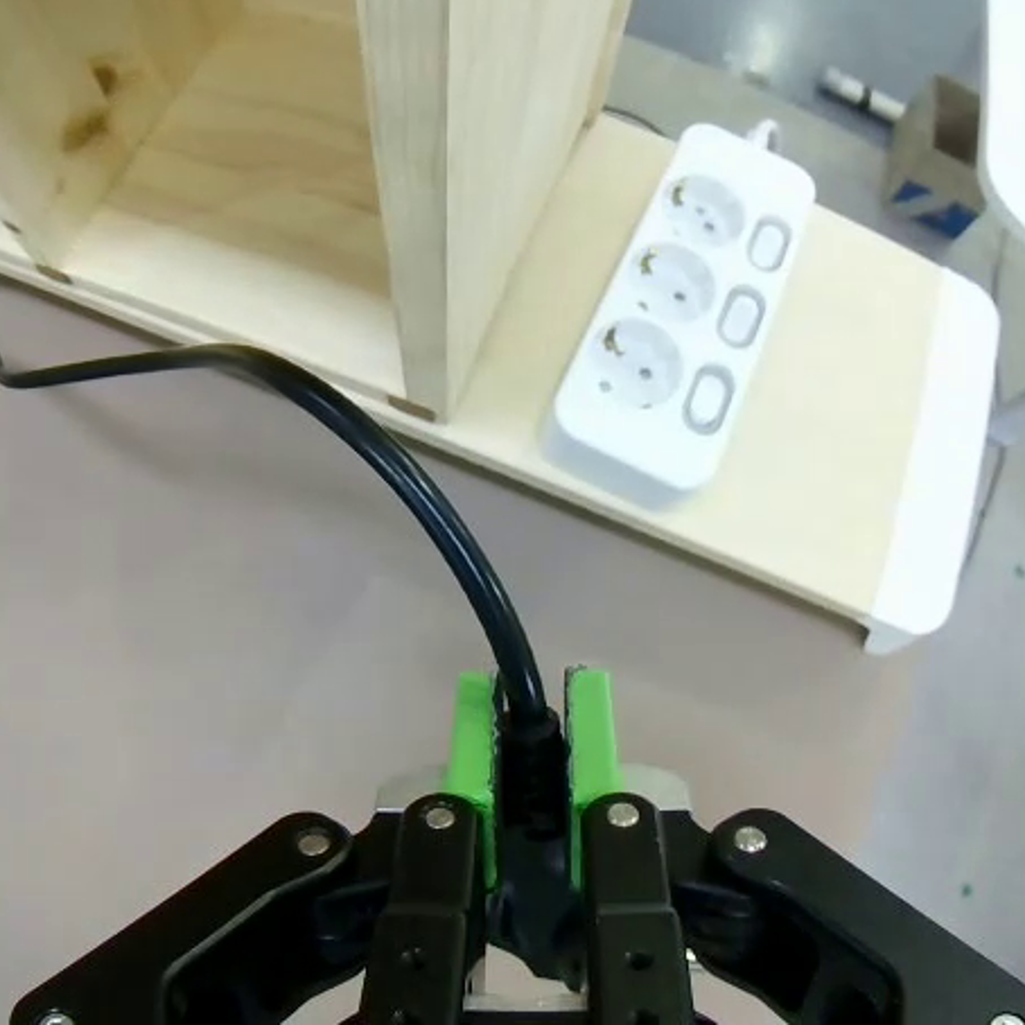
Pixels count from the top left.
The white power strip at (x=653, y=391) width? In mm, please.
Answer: 67 millimetres
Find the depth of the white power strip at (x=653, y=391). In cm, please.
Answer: 31.6 centimetres
